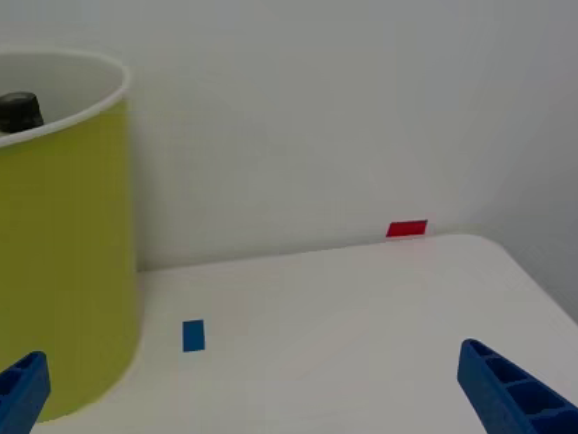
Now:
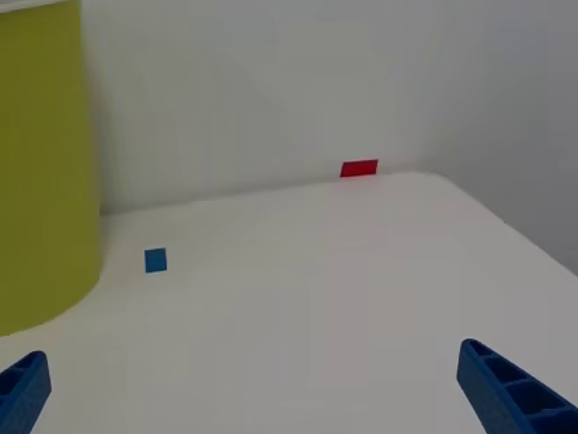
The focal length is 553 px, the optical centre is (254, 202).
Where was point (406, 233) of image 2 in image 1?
[453, 316]
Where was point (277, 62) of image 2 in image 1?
[327, 126]
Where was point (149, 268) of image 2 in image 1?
[186, 346]
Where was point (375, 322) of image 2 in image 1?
[417, 432]
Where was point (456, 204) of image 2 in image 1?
[507, 279]
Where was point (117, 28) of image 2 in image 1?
[163, 93]
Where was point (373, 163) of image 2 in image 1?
[422, 224]
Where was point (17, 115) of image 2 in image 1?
[61, 225]
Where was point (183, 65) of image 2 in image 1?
[229, 129]
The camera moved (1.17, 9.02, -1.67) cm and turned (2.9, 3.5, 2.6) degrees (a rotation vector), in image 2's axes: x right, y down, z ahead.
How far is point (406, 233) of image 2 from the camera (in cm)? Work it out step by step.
Match in image 1: (453, 316)
Lens distortion: small
Without the rotation = (453, 316) rotated by (-2.9, -3.5, -2.6) degrees = (423, 335)
Disparity in y = 335 - 233 = 102 px
Pixels from centre = 335 - 202 = 133 px
Depth = (focal length · move down - pixels from centre · move ahead) / disparity = (553 · 9.02 - 133 · (-1.67)) / 102 = (4988.06 - (-222.11)) / 102 = 5210.17 / 102 = 51.1 cm
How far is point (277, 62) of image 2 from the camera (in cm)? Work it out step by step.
Match in image 1: (327, 126)
Lens distortion: small
Without the rotation = (327, 126) rotated by (-2.9, -3.5, -2.6) degrees = (290, 152)
Disparity in y = 152 - 62 = 90 px
Pixels from centre = 152 - 202 = -50 px
Depth = (focal length · move down - pixels from centre · move ahead) / disparity = (553 · 9.02 - (-50) · (-1.67)) / 90 = (4988.06 - 83.5) / 90 = 4904.56 / 90 = 54.5 cm
